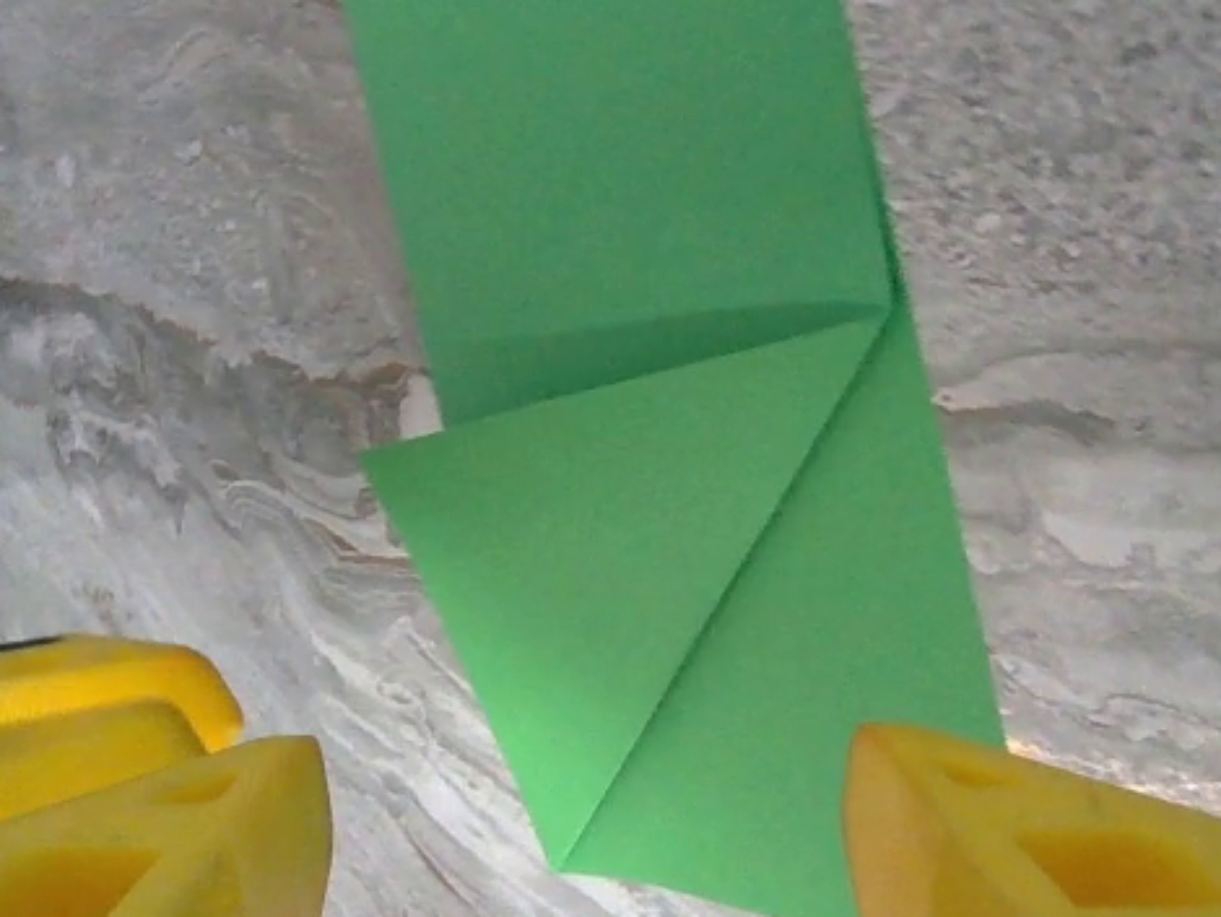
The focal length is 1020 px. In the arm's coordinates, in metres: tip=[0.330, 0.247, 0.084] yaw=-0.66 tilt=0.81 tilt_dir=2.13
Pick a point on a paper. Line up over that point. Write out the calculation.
Paper: pixel (674, 518)
Spot straight below the gripper: (923, 580)
Gap right in the picture: about -0.043 m
Gap up in the picture: about 0.000 m
Picture right, in the arm's axes = (cos(yaw), sin(yaw)) = (cos(-0.66), sin(-0.66)) = (0.790, -0.613)
Picture up, in the arm's axes = (-sin(yaw), cos(yaw)) = (0.613, 0.790)
Move = gap right * picture right + gap up * picture up = -0.043 * (0.790, -0.613) + 0.000 * (0.613, 0.790) = (-0.034, 0.026) m
New position = tip + move = (0.330, 0.247) + (-0.034, 0.026) = (0.296, 0.273) m
Distance to move = sqrt((-0.034)^2 + 0.026^2) = 0.043 m
Lined up to begin with (within 0.02 m)? 0.043 >= 0.02, so no
